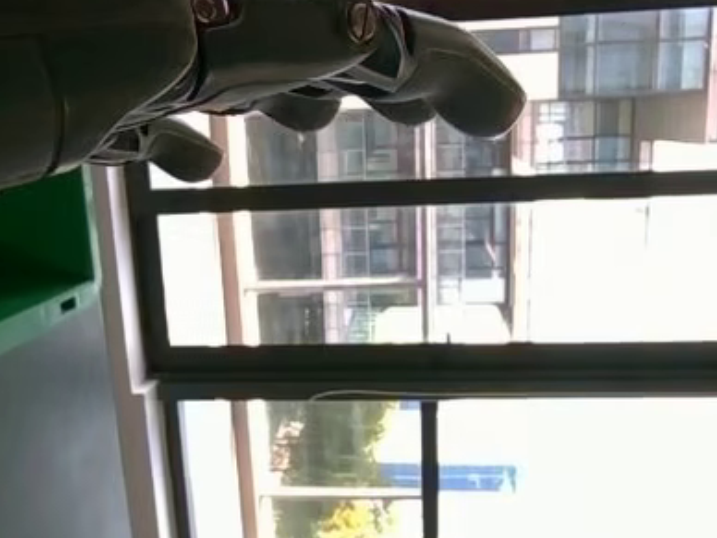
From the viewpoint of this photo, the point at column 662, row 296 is 273 cm away.
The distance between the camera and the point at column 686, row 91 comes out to 262 cm.
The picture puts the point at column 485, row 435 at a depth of 293 cm.
